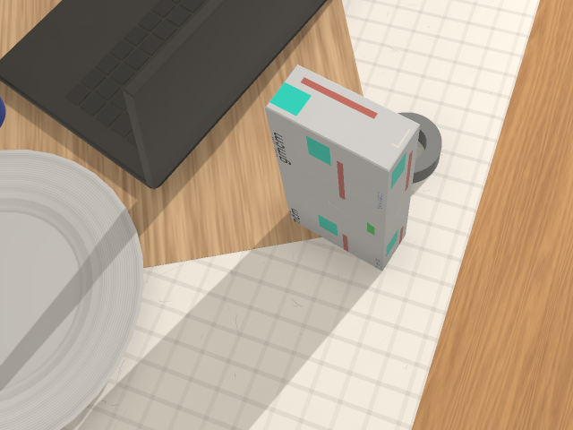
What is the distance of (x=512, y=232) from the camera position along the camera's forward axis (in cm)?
125.4

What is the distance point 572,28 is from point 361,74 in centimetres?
96.3

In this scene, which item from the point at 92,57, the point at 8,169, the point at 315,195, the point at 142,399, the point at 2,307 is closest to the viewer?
the point at 315,195

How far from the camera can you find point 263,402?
52.0cm

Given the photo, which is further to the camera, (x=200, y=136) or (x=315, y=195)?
(x=200, y=136)

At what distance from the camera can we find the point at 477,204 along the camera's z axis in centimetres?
56.6

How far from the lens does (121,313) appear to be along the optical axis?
544mm

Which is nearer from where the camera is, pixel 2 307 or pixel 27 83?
pixel 2 307

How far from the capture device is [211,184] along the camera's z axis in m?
0.596

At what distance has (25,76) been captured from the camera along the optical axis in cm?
64.6

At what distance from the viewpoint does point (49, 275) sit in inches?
22.55

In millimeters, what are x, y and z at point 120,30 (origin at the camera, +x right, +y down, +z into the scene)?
(-152, -169, 656)

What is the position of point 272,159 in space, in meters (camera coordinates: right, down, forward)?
(-0.012, -0.046, 0.599)

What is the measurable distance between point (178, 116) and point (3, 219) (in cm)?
19.8

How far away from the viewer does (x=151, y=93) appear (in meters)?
0.431

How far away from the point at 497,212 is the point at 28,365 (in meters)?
0.932

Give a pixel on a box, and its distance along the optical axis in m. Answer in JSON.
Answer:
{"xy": [344, 164], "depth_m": 0.425}

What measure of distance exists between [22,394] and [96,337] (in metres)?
0.067
